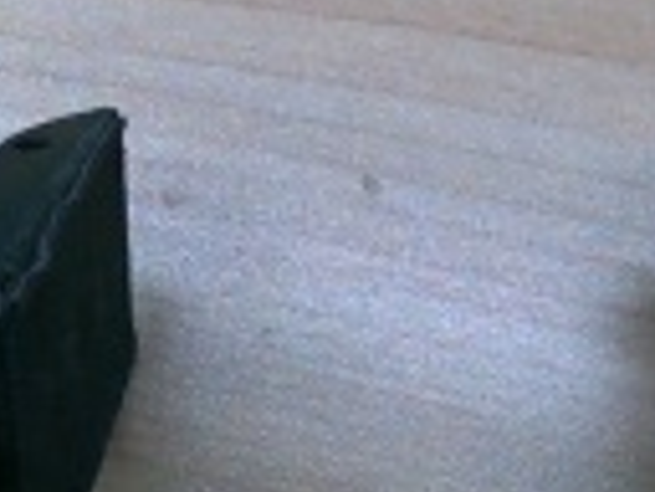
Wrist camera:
Operator: From the camera, how far is point (140, 274), in centimeters? Use a full sentence.
Robot: The distance from the camera to point (140, 274) comes out to 11.2 cm.
Operator: How far is point (488, 361) from where the picture was taken, in centimeters? Use a full sentence.
Robot: The estimated depth of point (488, 361) from the camera is 10.8 cm.
Operator: Which is farther out, point (48, 433) or point (468, 443)? Use a full sentence.
Robot: Of point (48, 433) and point (468, 443), the more distant from the viewpoint is point (468, 443).
Operator: Point (432, 453) — depth, in centimeters? Use a full sentence.
Robot: The estimated depth of point (432, 453) from the camera is 10.4 cm.
Operator: Can you tell how far point (289, 222) is from the camera, in centimeters? Tell me briefly.
Robot: Looking through the camera, point (289, 222) is about 11.4 cm away.
